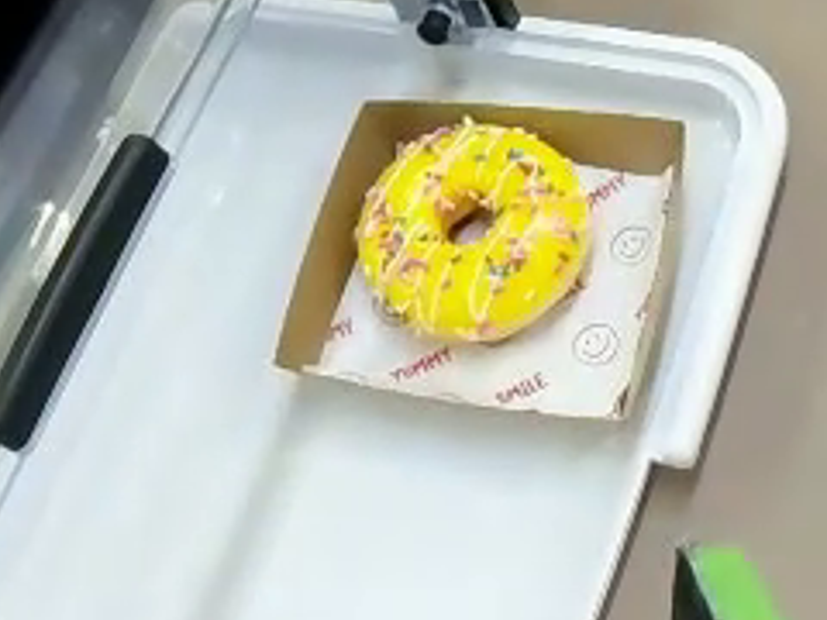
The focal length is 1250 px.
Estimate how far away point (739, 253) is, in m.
0.450
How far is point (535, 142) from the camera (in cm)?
49.7
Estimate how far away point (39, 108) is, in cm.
37.7
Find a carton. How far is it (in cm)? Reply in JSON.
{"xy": [584, 359], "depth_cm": 47.2}
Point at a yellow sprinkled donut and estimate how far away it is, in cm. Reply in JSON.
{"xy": [460, 291], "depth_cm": 47.4}
